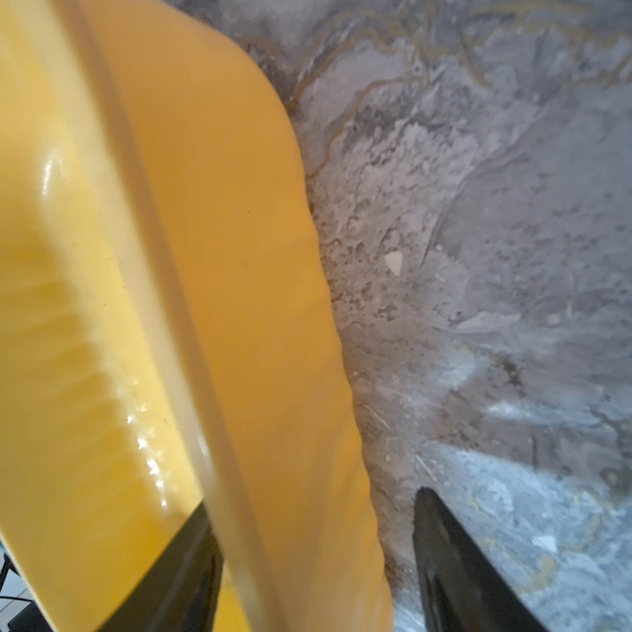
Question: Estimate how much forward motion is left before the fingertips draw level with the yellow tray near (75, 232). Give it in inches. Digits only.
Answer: 3.4

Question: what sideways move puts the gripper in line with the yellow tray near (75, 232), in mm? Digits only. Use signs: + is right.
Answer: -108

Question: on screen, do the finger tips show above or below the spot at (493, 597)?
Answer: above

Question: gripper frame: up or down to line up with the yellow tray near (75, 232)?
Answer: up

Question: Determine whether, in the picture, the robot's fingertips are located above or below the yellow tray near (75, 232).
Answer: below

